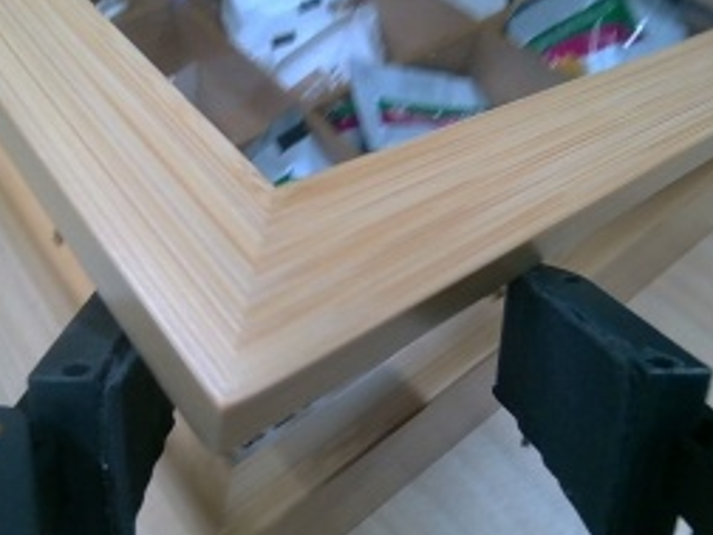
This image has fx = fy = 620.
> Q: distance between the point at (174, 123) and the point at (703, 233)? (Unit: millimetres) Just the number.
217
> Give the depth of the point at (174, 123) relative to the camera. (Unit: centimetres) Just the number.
8.9
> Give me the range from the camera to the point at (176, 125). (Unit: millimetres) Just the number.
89
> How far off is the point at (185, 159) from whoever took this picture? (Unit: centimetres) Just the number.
8.5
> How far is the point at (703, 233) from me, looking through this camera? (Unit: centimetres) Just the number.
24.2
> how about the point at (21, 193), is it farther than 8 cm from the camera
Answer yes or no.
Yes.
